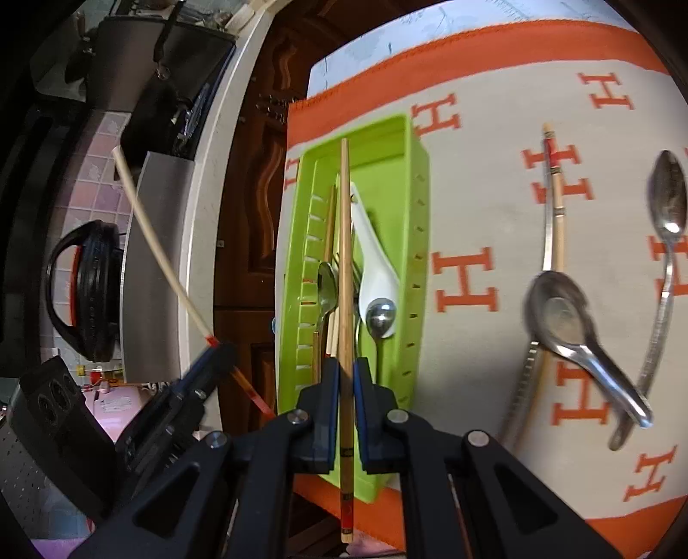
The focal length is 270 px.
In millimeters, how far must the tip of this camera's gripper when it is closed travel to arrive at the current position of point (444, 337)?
88

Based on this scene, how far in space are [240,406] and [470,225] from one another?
0.382 metres

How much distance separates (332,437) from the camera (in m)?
0.071

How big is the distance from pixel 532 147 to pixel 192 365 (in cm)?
28.2

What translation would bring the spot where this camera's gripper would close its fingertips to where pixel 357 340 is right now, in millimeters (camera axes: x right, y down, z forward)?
(10, 2, 97)

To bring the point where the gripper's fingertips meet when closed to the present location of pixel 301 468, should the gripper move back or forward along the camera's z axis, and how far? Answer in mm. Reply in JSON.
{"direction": "back", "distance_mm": 65}

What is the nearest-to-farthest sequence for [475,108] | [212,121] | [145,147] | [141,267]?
[475,108], [141,267], [212,121], [145,147]

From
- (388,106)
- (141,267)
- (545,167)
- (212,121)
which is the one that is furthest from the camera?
(212,121)

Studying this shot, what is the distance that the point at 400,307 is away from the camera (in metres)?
0.154

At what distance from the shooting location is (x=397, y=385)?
0.164 meters

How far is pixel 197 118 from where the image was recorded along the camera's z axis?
41.7cm

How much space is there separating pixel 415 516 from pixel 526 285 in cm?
15.5

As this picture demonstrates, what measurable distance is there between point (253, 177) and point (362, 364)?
402 millimetres

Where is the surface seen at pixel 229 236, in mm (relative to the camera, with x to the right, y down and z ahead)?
(-173, -89, 360)

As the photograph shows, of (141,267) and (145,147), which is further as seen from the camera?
(145,147)

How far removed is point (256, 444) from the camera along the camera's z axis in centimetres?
6.6

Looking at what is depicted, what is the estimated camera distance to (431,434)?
0.068 m

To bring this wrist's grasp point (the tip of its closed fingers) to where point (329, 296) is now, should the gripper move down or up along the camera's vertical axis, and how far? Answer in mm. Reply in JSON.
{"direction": "up", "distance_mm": 36}

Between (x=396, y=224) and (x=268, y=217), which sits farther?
(x=268, y=217)

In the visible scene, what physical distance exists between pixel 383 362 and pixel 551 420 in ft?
0.469

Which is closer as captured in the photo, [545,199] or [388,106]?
[545,199]

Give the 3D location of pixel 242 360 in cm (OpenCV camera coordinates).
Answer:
(-15.5, 9.7, 36.8)

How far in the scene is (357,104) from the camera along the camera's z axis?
0.243 m

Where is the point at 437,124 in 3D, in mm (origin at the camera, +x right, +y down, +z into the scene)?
(81, -151, 184)

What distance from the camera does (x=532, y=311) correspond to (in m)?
0.139

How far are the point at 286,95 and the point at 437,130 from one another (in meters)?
0.452

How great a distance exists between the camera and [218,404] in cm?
31.1
